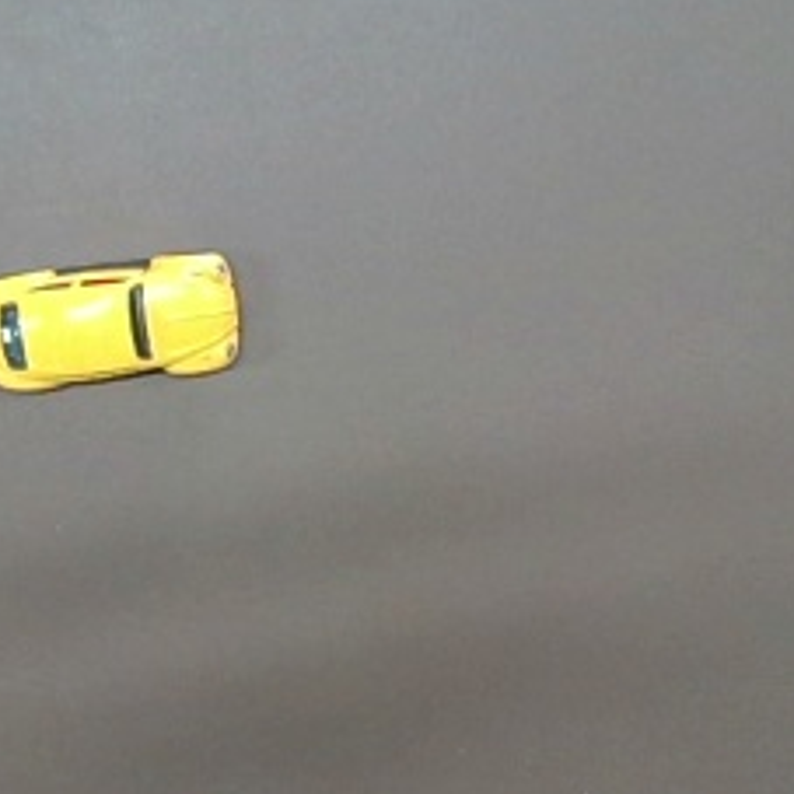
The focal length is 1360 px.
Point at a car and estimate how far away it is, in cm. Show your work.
Pixel: (103, 323)
Edge pixels: (95, 270), (107, 378)
Size in pixels = sqrt((107 - 95)^2 + (378 - 270)^2) = 109 px
Actual size: about 4.3 cm
Distance from the camera = focal length * actual size / size in pixels = 1360 * 4.3 / 109 = 53.7 cm
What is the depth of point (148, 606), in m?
0.581
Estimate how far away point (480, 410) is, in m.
0.569
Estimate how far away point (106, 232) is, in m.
0.548
